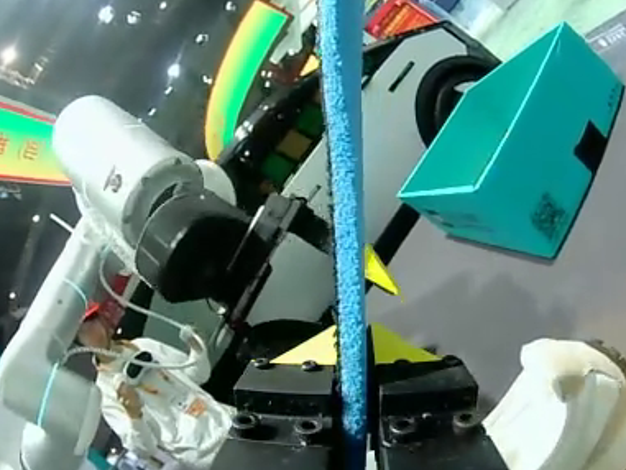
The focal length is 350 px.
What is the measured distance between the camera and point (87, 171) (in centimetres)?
26.7

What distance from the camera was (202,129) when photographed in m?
6.510

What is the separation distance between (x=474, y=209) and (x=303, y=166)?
228.0cm

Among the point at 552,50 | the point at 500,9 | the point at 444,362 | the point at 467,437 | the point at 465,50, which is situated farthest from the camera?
the point at 500,9

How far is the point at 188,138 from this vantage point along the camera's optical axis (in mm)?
6487

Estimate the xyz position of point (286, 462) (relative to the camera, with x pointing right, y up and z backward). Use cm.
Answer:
(-0.7, -4.8, -6.3)

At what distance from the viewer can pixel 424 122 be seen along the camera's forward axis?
2.579 meters

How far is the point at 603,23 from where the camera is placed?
5.320ft

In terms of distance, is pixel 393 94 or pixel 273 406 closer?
pixel 273 406

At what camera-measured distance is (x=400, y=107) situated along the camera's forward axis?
2556 mm

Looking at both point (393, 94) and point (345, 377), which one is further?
point (393, 94)

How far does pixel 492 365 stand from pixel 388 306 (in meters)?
0.436

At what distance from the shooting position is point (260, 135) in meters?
2.701

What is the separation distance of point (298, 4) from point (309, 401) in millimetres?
7711

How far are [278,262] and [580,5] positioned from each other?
379.4 centimetres

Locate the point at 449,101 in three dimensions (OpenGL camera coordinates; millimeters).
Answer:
(1109, 1098, -2560)

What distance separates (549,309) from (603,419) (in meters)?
0.203

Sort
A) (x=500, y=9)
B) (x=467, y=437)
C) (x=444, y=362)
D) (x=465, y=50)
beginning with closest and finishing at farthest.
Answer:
(x=467, y=437)
(x=444, y=362)
(x=465, y=50)
(x=500, y=9)

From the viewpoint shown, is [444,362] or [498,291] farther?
[498,291]

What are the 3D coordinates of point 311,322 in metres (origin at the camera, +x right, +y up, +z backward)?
(-0.023, -0.699, -2.721)

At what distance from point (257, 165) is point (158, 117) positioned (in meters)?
4.863

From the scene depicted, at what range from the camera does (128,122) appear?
0.957ft

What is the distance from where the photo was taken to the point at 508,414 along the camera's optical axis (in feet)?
0.608
